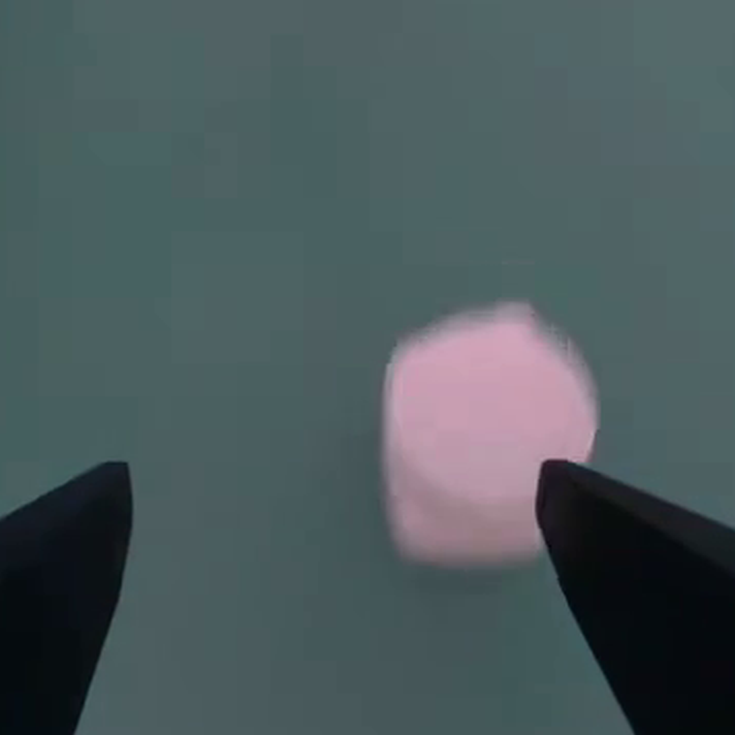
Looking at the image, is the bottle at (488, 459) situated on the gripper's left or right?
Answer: The bottle at (488, 459)? right.
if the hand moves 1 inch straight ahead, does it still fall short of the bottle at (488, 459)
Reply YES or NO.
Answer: NO.
